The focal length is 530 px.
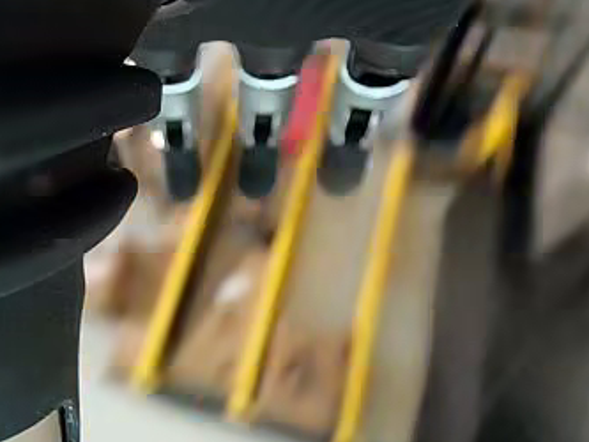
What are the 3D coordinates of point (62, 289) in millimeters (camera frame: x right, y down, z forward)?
(-30, 9, 65)

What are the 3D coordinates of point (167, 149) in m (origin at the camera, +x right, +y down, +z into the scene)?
(-0.038, -0.022, 0.159)

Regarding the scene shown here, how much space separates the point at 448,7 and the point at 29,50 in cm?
6.5

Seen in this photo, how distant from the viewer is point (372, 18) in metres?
0.09

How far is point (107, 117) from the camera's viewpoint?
0.06m

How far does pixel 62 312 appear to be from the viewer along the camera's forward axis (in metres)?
0.07

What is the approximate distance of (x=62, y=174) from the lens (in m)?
0.06

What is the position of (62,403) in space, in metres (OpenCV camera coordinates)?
(-0.034, 0.028, 0.075)

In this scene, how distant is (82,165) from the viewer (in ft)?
0.21

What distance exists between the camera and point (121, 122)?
2.46 inches

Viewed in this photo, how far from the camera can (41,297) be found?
6.2 cm

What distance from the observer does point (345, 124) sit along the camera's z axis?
0.15 metres

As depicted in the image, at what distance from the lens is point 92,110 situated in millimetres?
57
